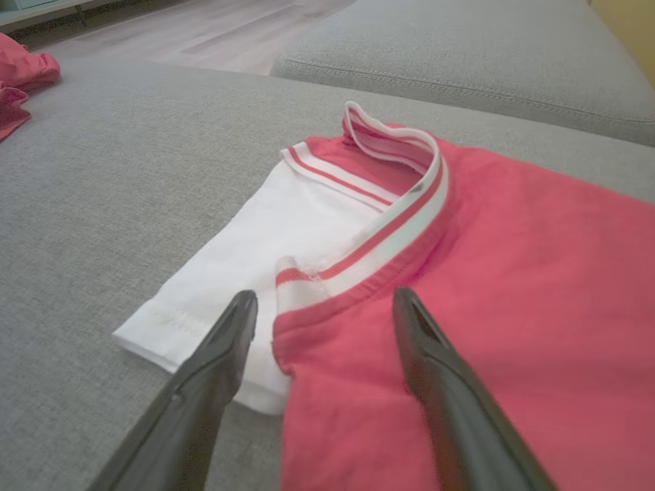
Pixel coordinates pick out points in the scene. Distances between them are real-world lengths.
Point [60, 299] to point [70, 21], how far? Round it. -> 289 centimetres
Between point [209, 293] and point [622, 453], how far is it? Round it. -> 13 centimetres
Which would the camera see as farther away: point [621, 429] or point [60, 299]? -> point [60, 299]
